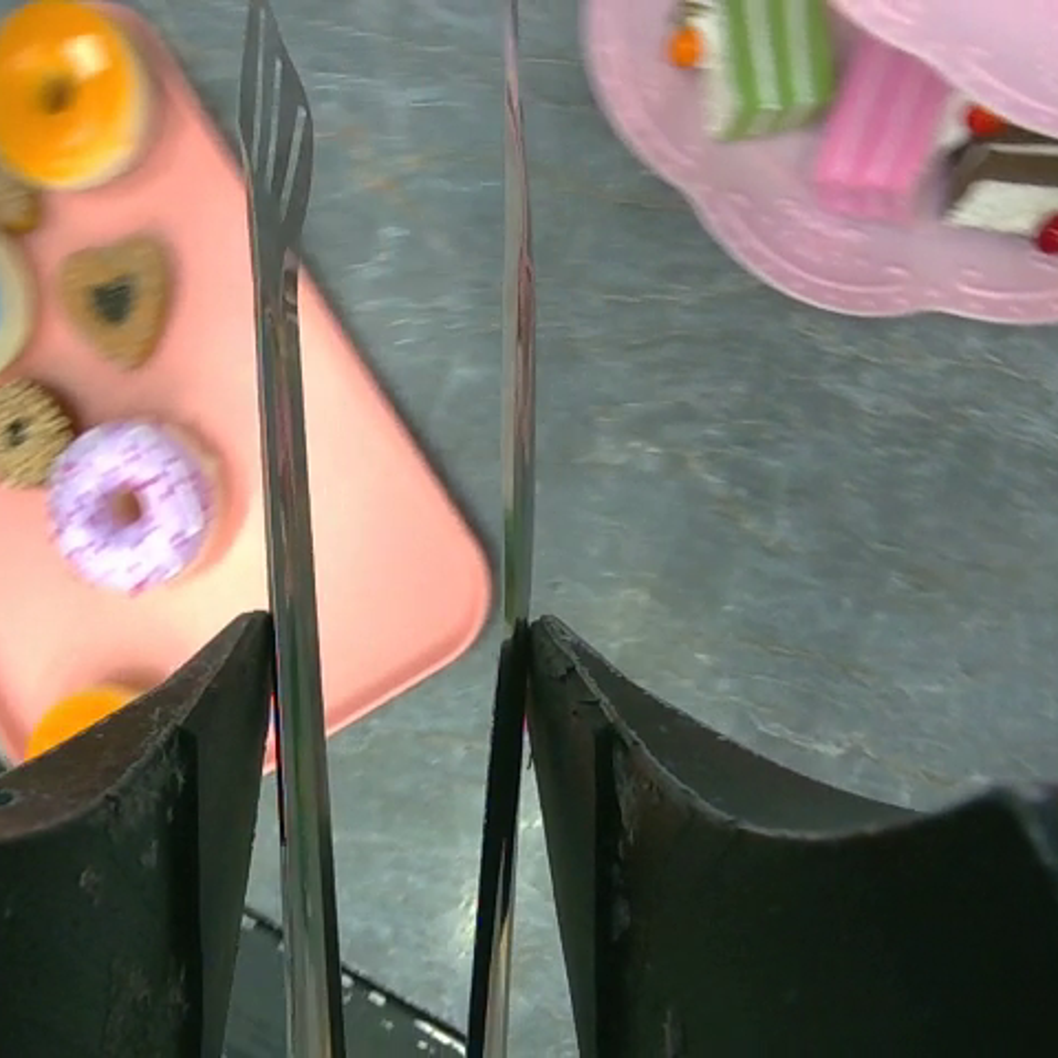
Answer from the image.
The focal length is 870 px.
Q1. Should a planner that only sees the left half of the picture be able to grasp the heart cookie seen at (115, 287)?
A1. yes

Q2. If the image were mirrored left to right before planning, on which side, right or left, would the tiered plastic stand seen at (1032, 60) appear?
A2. left

